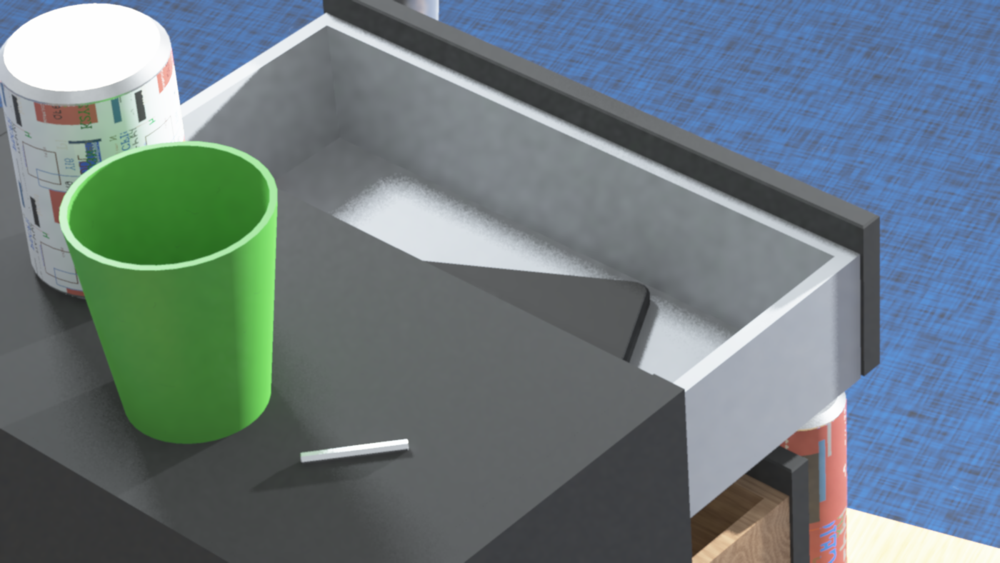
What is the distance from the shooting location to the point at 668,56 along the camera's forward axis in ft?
12.635

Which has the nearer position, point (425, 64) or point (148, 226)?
point (148, 226)

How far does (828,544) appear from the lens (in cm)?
197.3

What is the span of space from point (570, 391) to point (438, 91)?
301mm

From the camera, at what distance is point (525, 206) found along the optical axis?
1723 mm

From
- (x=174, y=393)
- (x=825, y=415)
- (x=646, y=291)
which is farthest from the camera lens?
(x=825, y=415)

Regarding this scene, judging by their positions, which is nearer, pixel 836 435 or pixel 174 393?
pixel 174 393

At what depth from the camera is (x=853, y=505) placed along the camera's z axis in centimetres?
324.3

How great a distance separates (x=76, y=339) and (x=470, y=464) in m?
0.194

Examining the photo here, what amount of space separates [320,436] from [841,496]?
576 mm

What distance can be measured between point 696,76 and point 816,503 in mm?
1897

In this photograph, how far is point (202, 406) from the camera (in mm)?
1439

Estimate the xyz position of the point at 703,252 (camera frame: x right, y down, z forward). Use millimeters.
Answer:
(95, -13, 1646)

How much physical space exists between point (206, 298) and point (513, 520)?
0.150 m

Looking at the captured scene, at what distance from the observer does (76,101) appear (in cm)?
146.8

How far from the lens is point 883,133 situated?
370.8 centimetres

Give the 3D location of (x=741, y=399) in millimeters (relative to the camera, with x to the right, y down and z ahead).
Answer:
(106, 52, 1552)

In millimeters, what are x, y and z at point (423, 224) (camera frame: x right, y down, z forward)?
(-38, -28, 1738)

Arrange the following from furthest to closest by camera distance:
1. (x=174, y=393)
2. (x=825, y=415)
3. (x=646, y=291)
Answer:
1. (x=825, y=415)
2. (x=646, y=291)
3. (x=174, y=393)

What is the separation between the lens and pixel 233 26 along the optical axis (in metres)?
3.955

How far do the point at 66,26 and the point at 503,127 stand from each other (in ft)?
0.895

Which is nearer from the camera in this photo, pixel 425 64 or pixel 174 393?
pixel 174 393

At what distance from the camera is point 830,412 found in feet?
6.306
